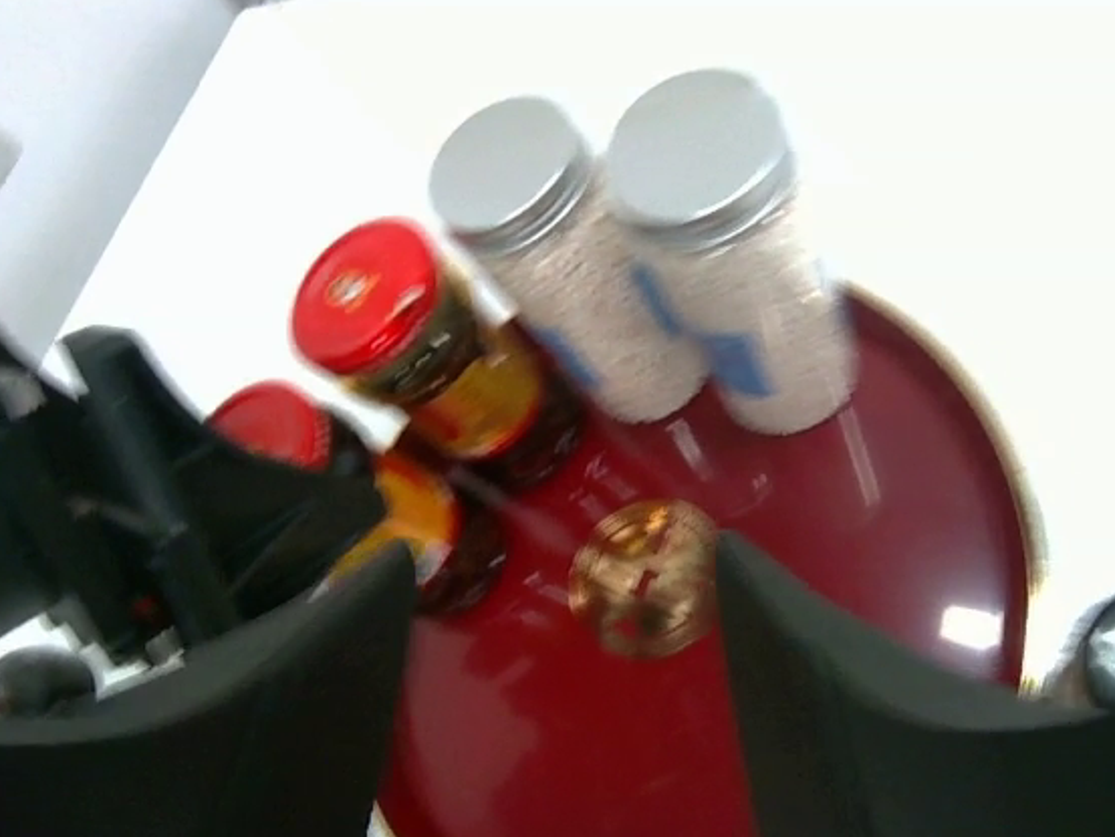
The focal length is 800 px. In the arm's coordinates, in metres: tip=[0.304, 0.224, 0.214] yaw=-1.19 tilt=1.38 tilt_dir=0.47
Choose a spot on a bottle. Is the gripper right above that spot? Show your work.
Bottle: pixel (517, 194)
Going straight down, the gripper lands at: (787, 710)
Gap right in the image ~ -0.033 m
Gap up in the image ~ 0.137 m
Image right, in the arm's axes = (cos(yaw), sin(yaw)) = (cos(-1.19), sin(-1.19)) = (0.372, -0.928)
Image up, in the arm's axes = (-sin(yaw), cos(yaw)) = (0.928, 0.372)
Move = gap right * image right + gap up * image up = -0.033 * (0.372, -0.928) + 0.137 * (0.928, 0.372) = (0.115, 0.082) m
Goal = tip + move = (0.304, 0.224) + (0.115, 0.082) = (0.419, 0.306) m
Distance to move = sqrt(0.115**2 + 0.082**2) = 0.141 m
Lined up (within 0.02 m)? 0.141 >= 0.02, so no
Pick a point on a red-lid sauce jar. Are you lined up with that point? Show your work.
Red-lid sauce jar: pixel (382, 315)
Going straight down, the gripper lands at: (787, 710)
Gap right in the image ~ -0.094 m
Gap up in the image ~ 0.117 m
Image right, in the arm's axes = (cos(yaw), sin(yaw)) = (cos(-1.19), sin(-1.19)) = (0.372, -0.928)
Image up, in the arm's axes = (-sin(yaw), cos(yaw)) = (0.928, 0.372)
Move = gap right * image right + gap up * image up = -0.094 * (0.372, -0.928) + 0.117 * (0.928, 0.372) = (0.074, 0.131) m
Goal = tip + move = (0.304, 0.224) + (0.074, 0.131) = (0.378, 0.355) m
Distance to move = sqrt(0.074**2 + 0.131**2) = 0.150 m
Lined up (within 0.02 m)? 0.150 >= 0.02, so no
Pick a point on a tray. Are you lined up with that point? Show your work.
Tray: pixel (561, 789)
Going straight down, the gripper lands at: (787, 710)
Gap right in the image ~ -0.097 m
Gap up in the image ~ -0.024 m
Image right, in the arm's axes = (cos(yaw), sin(yaw)) = (cos(-1.19), sin(-1.19)) = (0.372, -0.928)
Image up, in the arm's axes = (-sin(yaw), cos(yaw)) = (0.928, 0.372)
Move = gap right * image right + gap up * image up = -0.097 * (0.372, -0.928) + (-0.024) * (0.928, 0.372) = (-0.058, 0.081) m
Goal = tip + move = (0.304, 0.224) + (-0.058, 0.081) = (0.246, 0.305) m
Distance to move = sqrt((-0.058)**2 + 0.081**2) = 0.100 m
Lined up (within 0.02 m)? 0.100 >= 0.02, so no
